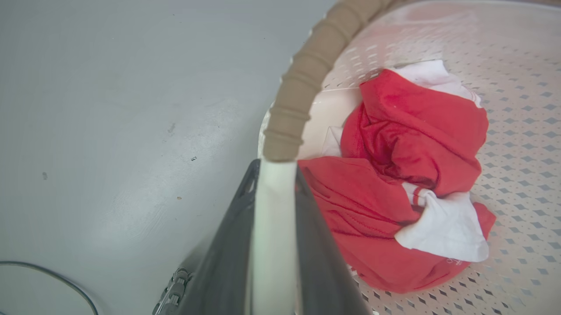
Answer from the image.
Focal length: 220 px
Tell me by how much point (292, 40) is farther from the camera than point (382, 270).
226 mm.
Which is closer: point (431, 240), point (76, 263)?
Point (431, 240).
